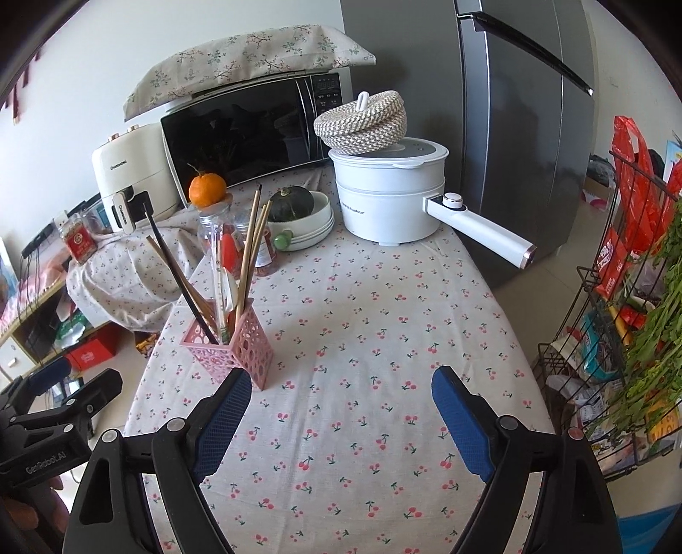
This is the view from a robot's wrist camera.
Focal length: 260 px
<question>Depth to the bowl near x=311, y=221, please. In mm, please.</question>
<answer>481 mm</answer>
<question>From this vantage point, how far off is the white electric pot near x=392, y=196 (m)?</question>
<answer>0.419 m</answer>
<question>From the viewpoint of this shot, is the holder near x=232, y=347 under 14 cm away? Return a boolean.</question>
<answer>false</answer>
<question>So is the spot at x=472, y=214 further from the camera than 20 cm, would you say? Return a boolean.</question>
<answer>true</answer>
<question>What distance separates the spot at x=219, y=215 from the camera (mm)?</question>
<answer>394 mm</answer>
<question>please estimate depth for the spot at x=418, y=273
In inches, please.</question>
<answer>17.5 in</answer>
